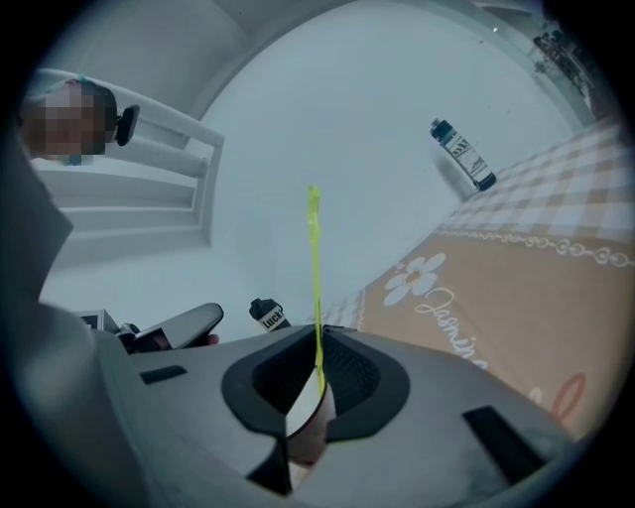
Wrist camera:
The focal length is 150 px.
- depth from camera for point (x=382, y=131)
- Approximately 0.459 metres.
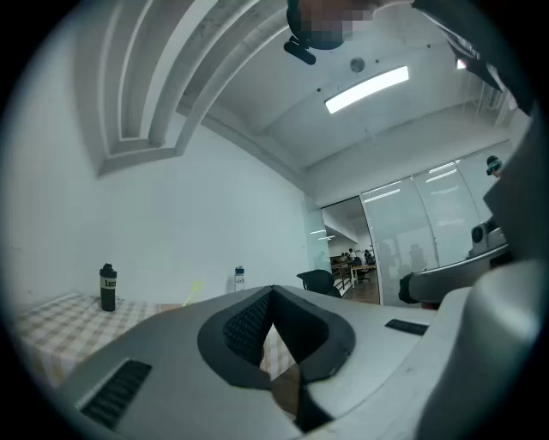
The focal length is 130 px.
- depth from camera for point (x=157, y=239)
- Approximately 0.664 metres.
